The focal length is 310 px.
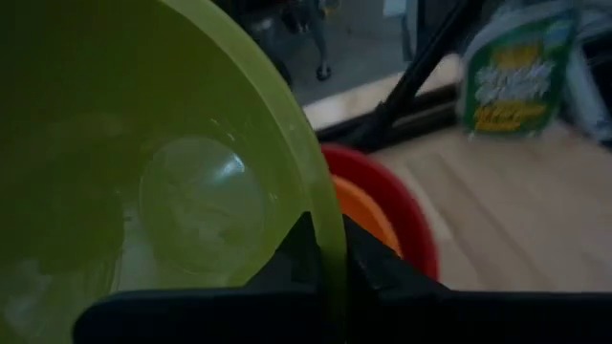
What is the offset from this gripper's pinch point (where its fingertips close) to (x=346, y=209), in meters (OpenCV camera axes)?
(0.022, 0.010, 0.149)

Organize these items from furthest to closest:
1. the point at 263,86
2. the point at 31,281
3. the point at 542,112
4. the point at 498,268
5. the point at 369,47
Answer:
the point at 369,47
the point at 542,112
the point at 498,268
the point at 31,281
the point at 263,86

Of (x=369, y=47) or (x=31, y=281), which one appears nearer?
(x=31, y=281)

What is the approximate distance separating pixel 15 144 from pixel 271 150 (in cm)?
11.5

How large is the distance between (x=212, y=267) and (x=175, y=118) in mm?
70

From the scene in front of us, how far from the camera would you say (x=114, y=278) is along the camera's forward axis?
5.83 inches

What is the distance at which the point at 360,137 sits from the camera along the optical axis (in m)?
0.412

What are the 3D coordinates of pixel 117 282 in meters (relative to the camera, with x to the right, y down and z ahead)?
(-0.092, 0.052, 0.148)

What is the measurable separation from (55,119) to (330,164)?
0.192 meters

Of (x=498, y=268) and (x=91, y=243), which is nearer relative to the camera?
(x=91, y=243)

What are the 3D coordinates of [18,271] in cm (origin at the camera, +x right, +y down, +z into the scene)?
(-13.1, 4.4, 13.9)

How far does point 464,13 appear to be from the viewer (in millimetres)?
322

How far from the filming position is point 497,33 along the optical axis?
297mm

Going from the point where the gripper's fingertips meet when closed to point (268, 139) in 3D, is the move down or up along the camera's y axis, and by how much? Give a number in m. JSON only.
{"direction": "up", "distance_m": 0.032}

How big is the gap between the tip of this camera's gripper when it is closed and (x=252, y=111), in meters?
0.052

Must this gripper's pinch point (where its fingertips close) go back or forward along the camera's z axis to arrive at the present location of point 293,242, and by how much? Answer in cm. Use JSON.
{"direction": "back", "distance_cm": 3.0}

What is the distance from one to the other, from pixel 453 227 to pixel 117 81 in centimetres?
30.2

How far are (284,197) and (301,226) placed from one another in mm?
36

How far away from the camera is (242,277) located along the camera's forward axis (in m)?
0.136

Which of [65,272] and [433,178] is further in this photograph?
[433,178]

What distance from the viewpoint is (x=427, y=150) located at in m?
0.395

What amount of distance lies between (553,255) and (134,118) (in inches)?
12.85

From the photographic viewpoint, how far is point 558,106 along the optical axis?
1.099ft

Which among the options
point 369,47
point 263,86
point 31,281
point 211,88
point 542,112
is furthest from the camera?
point 369,47

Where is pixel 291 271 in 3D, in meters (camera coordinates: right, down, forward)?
(-0.004, 0.020, 0.064)

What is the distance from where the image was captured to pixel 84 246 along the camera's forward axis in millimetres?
149

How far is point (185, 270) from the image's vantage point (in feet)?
0.480
